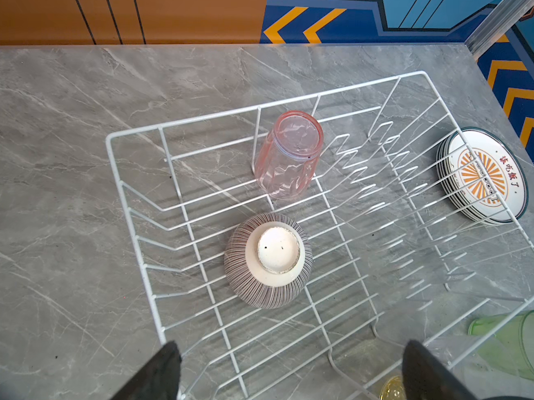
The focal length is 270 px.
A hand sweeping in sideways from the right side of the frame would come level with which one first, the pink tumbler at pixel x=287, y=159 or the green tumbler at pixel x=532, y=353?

The green tumbler.

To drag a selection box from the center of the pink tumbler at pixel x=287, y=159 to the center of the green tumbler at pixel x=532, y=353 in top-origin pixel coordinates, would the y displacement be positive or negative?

Positive.

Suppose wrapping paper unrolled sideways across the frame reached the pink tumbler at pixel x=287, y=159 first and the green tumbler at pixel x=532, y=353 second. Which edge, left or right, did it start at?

Left.

